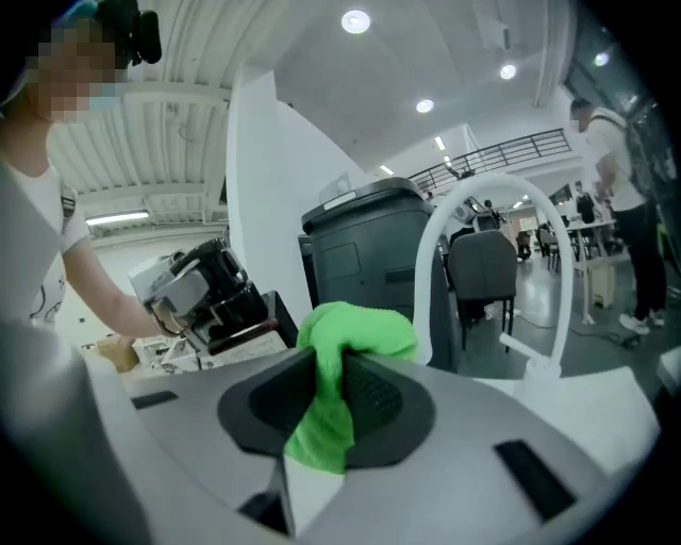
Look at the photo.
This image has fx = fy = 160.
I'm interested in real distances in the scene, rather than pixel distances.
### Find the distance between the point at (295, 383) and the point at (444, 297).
approx. 57.4 centimeters

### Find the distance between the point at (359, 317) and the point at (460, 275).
approx. 105.2 centimeters

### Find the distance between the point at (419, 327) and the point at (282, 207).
approx. 67.5 centimeters

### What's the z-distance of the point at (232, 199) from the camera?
approx. 57.2 centimeters

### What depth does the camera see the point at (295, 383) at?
approx. 7.8 centimeters

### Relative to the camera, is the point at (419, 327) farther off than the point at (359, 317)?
yes

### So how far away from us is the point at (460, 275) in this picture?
approx. 83.1 centimeters

